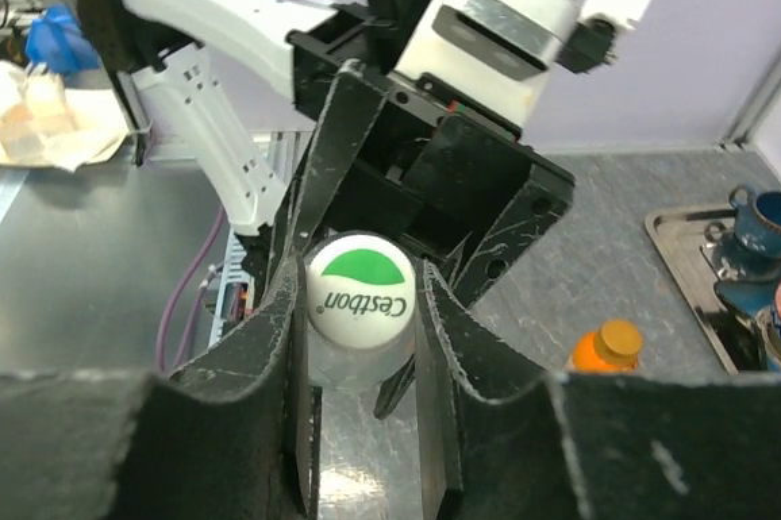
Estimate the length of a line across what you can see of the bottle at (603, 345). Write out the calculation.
Actual size ≈ 6.4 cm
Edges: (576, 345), (641, 345)
Size in the image = 641 − 576 = 65 px
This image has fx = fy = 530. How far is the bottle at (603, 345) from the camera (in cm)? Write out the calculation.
Distance = focal length × actual size / size in the image = 530 × 6.4 / 65 = 52.2 cm
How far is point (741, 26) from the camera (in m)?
0.782
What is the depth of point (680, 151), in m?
0.866
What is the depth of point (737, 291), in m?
0.637
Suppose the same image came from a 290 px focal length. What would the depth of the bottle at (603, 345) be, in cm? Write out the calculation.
Distance = focal length × actual size / size in the image = 290 × 6.4 / 65 = 28.6 cm
